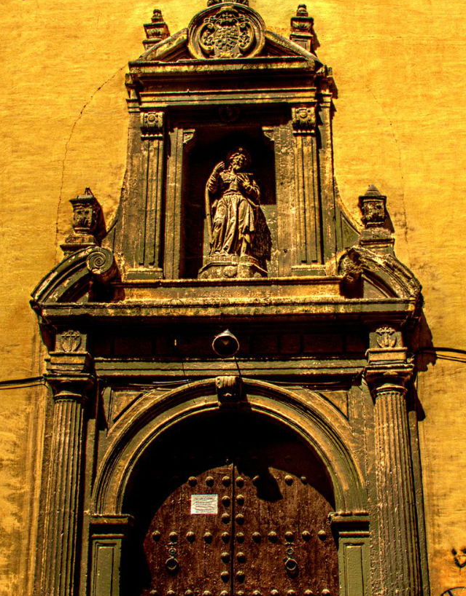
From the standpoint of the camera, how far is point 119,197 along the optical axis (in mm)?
8056

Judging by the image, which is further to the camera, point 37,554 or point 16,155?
point 16,155

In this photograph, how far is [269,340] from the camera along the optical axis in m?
7.35

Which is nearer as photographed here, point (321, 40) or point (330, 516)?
point (330, 516)

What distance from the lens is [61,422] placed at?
23.3 ft

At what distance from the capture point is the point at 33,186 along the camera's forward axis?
8.11 metres

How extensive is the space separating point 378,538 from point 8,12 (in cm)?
568

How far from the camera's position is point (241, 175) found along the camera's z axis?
8140 millimetres

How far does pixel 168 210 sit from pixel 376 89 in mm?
2103

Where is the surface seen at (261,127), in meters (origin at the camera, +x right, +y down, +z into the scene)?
(0.25, -1.48, 8.33)

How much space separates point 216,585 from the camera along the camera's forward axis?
23.0 ft

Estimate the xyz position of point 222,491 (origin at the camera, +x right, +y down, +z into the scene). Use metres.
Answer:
(-0.08, 1.43, 7.27)

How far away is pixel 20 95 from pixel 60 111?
42 cm

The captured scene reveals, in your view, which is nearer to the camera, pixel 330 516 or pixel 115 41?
pixel 330 516

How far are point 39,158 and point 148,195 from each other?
3.44ft

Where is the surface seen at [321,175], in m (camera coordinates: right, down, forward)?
(0.74, -1.02, 8.00)

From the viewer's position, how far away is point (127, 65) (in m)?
8.50

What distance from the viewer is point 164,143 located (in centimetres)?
819

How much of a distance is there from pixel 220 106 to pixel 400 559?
13.1 feet

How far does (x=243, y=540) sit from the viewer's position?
23.3 feet

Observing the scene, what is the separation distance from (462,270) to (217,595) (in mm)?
3066
